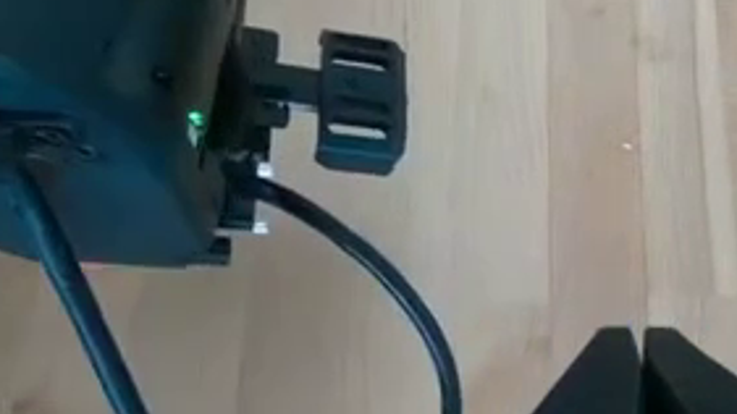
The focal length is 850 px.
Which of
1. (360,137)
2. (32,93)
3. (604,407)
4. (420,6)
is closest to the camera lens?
(604,407)

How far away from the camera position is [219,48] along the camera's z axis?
0.205 m

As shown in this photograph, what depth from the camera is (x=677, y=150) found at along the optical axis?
422mm

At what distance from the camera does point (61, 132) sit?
0.588 ft

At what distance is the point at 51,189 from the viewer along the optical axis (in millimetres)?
196

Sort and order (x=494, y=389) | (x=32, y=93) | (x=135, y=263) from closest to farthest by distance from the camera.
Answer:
(x=32, y=93) → (x=135, y=263) → (x=494, y=389)

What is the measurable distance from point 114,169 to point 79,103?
0.019 meters

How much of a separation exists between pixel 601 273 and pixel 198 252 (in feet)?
0.792

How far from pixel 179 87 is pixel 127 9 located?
1.8cm

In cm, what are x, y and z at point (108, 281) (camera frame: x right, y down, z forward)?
(-11.7, 3.5, 42.4)

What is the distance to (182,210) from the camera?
0.200 metres

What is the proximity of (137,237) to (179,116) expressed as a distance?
3.8 cm

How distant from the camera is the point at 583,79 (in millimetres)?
442

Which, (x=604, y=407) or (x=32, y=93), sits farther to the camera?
(x=32, y=93)

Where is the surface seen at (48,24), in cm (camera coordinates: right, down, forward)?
(-5.7, -3.3, 17.2)

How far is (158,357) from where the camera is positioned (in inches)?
16.04

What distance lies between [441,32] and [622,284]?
0.166m

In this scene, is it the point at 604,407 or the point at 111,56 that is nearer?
the point at 604,407

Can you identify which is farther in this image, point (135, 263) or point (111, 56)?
point (135, 263)

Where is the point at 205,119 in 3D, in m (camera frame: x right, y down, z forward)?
(-0.034, -0.019, 0.199)

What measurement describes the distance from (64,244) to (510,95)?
0.287 metres

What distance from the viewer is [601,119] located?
1.419ft

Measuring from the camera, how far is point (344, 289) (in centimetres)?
41.1
